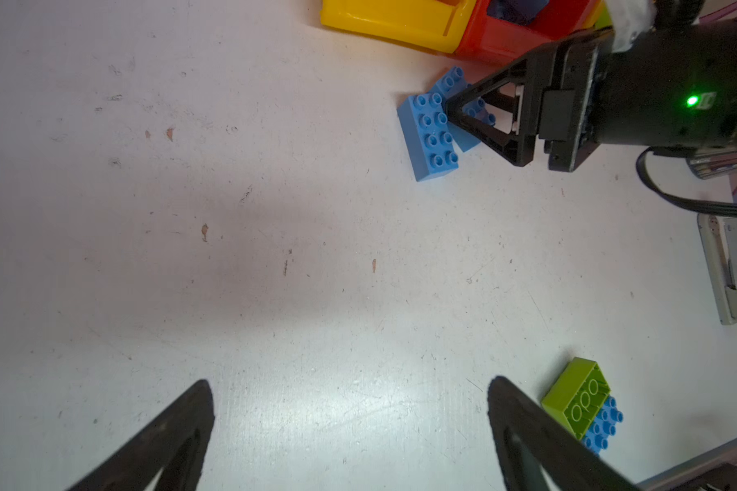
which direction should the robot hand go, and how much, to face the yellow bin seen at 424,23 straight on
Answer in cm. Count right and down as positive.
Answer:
6.3, -13.5
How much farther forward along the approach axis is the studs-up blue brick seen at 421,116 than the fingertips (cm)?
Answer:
18.2
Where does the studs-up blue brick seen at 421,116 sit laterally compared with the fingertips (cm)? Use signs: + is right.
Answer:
6.3
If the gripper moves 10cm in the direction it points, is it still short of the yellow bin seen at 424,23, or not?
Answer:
Yes
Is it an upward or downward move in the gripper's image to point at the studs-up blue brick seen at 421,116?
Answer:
up
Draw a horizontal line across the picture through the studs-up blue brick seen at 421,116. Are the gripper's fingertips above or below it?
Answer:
Below
